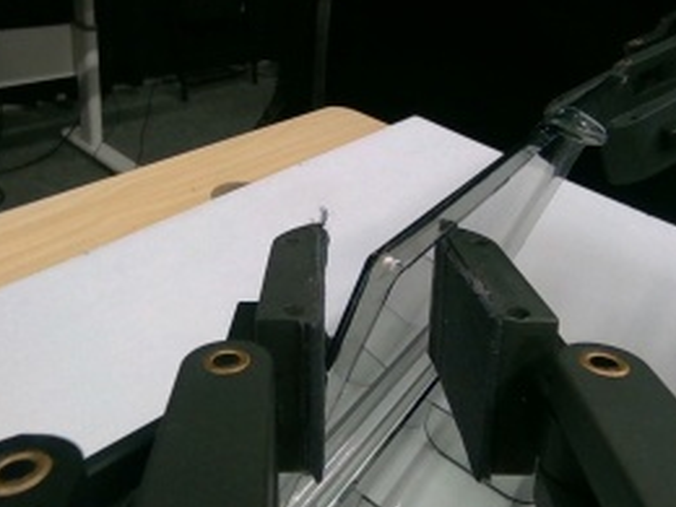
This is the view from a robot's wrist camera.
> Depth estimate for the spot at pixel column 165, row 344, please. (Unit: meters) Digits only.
0.290
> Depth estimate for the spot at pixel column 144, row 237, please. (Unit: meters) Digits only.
0.357
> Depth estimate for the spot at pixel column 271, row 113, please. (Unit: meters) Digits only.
1.652
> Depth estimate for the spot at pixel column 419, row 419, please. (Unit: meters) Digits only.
0.276
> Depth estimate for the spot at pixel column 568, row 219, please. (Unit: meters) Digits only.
0.479
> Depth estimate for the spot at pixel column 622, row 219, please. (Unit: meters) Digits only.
0.498
